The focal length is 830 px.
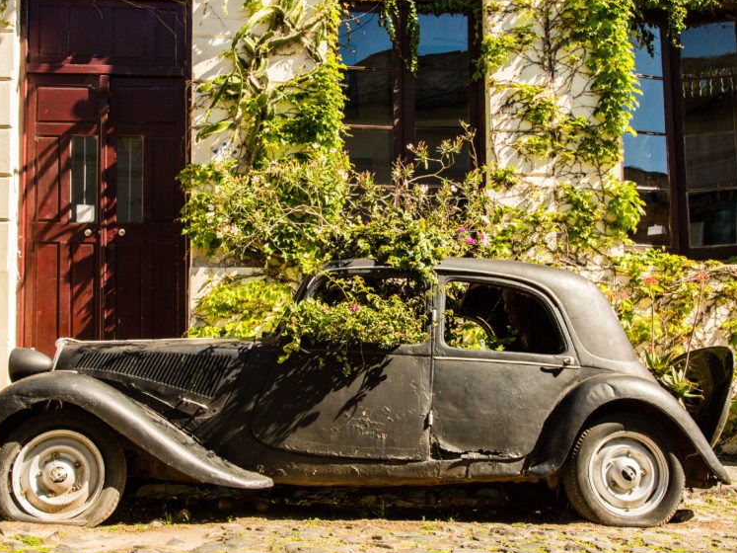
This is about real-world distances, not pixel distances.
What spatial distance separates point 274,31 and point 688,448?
5.04m

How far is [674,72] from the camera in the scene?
27.3 ft

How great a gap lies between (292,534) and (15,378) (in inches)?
78.3

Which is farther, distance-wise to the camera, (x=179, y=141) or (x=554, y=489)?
(x=179, y=141)

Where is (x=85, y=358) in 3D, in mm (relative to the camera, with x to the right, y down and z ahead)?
(-1715, 498, 5034)

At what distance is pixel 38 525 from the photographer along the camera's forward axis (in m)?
4.43

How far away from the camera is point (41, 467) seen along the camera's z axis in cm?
458

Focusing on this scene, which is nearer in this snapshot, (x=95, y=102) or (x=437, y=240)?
(x=437, y=240)

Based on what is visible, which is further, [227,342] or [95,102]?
[95,102]

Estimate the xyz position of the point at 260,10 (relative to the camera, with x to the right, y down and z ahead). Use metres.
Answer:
(-0.97, -2.41, 7.47)

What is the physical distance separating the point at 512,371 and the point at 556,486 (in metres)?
0.75

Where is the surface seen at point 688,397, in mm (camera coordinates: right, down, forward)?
(2088, 788, 5506)

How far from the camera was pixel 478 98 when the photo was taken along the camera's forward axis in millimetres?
8130

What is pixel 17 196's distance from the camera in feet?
24.8

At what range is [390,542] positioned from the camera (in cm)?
431

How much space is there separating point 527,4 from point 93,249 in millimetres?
4694

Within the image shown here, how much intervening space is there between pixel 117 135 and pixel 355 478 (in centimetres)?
459

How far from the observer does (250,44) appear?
7.55 meters

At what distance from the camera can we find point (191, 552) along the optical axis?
13.3 feet

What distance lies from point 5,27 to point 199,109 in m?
1.90

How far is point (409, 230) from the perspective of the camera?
4941 millimetres
